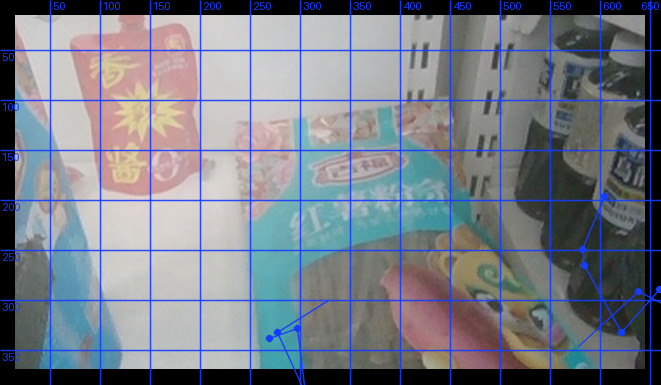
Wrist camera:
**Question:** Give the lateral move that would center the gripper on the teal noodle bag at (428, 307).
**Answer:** 9.2 centimetres to the right.

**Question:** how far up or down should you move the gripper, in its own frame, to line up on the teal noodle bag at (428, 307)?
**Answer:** 25.1 centimetres down.

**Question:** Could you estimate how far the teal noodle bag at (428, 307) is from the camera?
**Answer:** 42.7 centimetres.

